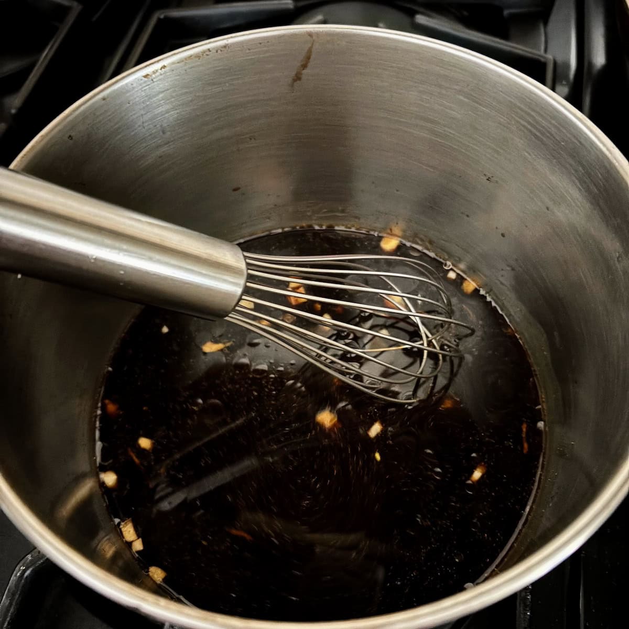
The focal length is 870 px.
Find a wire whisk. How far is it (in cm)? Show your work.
Pixel: (356, 318)
Endpoints: (245, 286), (460, 352)
Size in the image = √((460 - 245)² + (352 - 286)²) = 225 px
Physical size ≈ 8.0 cm
Depth = focal length · physical size / size in the image = 870 · 8.0 / 225 = 30.9 cm
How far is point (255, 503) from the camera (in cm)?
28.2
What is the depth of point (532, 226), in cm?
29.6
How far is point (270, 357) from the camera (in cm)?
31.0
